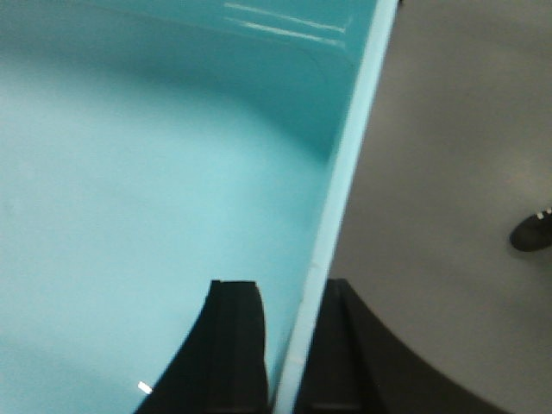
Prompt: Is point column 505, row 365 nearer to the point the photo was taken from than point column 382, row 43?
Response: No.

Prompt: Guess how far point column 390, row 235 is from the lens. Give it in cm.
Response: 123 centimetres.

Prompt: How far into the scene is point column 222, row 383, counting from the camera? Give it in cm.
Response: 7 centimetres.

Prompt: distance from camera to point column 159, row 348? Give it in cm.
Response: 20 centimetres.

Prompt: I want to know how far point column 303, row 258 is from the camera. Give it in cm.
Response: 22 centimetres.

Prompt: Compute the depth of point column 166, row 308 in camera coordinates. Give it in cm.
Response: 20 centimetres.

